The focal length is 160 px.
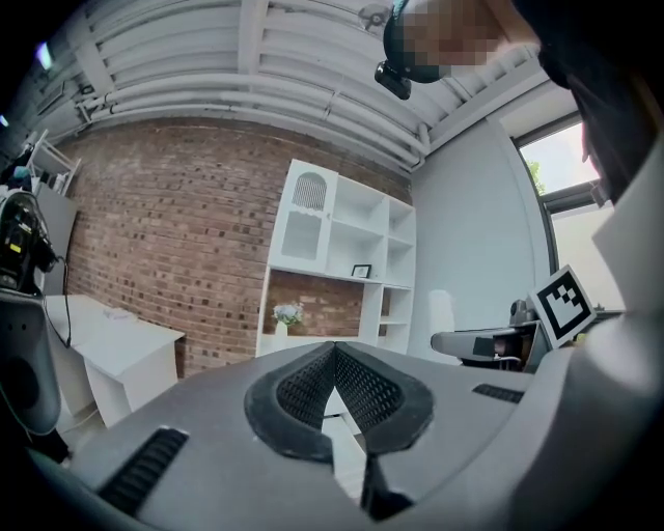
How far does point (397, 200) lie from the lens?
1.09 m

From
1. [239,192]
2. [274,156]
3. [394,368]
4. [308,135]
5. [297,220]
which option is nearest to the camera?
[394,368]

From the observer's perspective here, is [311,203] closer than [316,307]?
Yes

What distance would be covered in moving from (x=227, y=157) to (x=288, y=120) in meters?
0.59

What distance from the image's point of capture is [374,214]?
117.0cm

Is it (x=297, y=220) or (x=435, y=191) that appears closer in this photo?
(x=297, y=220)

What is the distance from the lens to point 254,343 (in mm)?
925

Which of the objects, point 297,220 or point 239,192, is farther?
point 239,192

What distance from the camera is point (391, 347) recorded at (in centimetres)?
109.0

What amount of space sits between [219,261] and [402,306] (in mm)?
1321

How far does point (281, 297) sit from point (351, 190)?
888 millimetres

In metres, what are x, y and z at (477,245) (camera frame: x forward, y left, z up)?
(0.928, -1.089, 0.142)

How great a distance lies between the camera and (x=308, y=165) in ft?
2.76

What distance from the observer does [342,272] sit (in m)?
1.13

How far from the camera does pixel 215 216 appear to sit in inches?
35.39

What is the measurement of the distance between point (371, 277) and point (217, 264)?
104.3 centimetres

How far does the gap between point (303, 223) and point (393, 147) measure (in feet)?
3.84

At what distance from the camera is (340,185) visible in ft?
3.28

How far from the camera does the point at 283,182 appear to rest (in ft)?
3.60

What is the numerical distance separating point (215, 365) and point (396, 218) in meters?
1.80

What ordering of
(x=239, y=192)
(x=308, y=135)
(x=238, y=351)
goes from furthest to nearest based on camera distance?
(x=308, y=135), (x=239, y=192), (x=238, y=351)

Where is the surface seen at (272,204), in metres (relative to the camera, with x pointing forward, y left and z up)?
(1.054, 0.442, 0.431)

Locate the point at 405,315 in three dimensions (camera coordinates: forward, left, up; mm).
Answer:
(1051, -523, -378)
